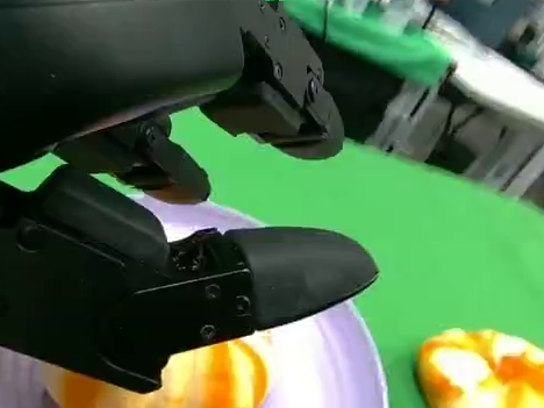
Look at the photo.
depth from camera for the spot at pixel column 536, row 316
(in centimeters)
The camera is 41.0 centimeters from the spot at pixel column 536, row 316.
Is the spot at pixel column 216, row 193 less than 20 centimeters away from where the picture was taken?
no
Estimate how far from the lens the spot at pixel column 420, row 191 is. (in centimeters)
The depth is 53.6 centimeters.
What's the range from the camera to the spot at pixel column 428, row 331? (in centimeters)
That's 33.3 centimeters.
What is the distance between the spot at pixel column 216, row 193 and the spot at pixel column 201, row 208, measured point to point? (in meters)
Somewhere around 0.074 meters.
